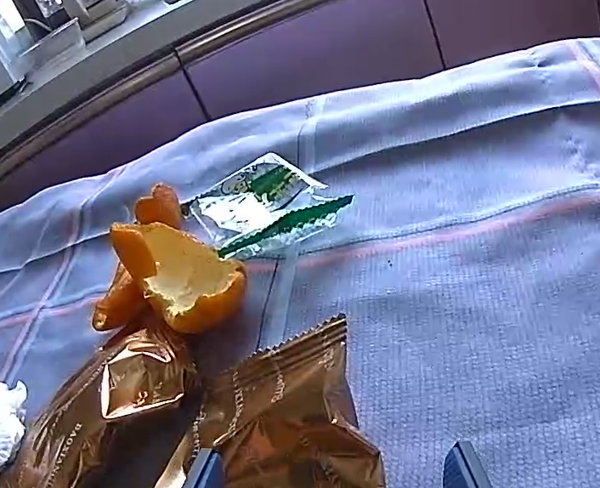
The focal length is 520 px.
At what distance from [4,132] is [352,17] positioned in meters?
0.48

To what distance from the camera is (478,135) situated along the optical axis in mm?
242

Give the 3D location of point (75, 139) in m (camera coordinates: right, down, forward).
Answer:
(-0.295, -0.145, 0.636)

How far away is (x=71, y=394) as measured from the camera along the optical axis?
7.05 inches

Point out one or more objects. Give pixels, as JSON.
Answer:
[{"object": "small clear-and-green plastic wrapper", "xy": [265, 205]}]

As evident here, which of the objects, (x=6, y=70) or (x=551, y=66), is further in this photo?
(x=6, y=70)

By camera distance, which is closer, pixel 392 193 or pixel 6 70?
pixel 392 193

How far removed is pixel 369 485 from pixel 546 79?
232 mm

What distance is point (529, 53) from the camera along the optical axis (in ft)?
0.93

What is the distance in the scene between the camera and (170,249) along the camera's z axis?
0.747ft

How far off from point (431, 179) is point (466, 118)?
4.6 cm

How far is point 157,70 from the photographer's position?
63.1cm

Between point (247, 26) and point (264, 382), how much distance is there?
1.940ft

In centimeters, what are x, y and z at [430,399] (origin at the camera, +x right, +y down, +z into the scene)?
(3.9, 4.6, 14.7)

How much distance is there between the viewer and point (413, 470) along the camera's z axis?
0.13 meters

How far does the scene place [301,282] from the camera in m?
0.21

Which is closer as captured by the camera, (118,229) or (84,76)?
(118,229)

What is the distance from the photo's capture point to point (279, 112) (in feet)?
1.11
